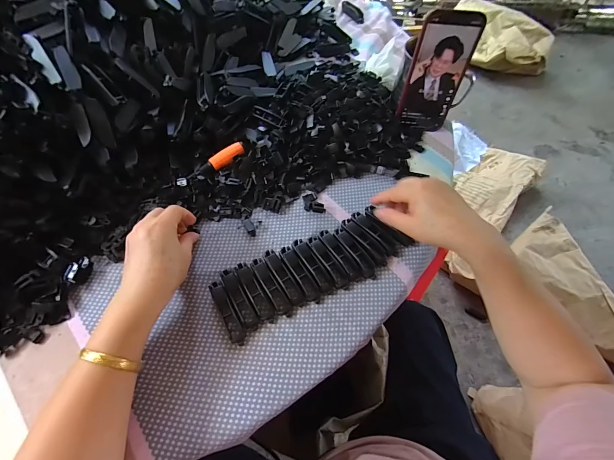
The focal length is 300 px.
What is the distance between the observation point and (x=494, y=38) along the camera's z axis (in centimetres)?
200.2

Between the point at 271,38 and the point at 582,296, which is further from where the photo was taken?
the point at 582,296

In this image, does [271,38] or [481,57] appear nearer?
[271,38]

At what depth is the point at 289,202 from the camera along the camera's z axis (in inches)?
16.29

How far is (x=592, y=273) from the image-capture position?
1075 mm

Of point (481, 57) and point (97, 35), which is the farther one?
point (481, 57)

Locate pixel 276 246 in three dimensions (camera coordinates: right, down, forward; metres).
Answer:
(-0.039, 0.022, 0.376)

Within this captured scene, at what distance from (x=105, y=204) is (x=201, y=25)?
1.067 feet

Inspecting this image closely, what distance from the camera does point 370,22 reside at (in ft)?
2.197

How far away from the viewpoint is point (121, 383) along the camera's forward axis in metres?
0.262

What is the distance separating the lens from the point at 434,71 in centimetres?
43.2

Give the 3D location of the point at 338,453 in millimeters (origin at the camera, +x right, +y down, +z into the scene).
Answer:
(46, 329, 432)

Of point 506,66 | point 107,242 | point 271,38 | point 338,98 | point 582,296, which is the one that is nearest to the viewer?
point 107,242

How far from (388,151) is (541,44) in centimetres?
233.1

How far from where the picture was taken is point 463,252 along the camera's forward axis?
300 mm

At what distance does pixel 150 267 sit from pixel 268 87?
37.9 centimetres

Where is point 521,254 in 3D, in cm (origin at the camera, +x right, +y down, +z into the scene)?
(79.8, 9.3, 111.2)

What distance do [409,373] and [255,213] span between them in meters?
0.415

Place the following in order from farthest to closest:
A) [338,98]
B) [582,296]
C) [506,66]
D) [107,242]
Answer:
1. [506,66]
2. [582,296]
3. [338,98]
4. [107,242]

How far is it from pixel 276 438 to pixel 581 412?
0.690 metres

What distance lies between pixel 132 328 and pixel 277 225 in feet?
0.658

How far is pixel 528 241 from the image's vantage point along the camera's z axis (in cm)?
113.2

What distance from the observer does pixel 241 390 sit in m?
0.299
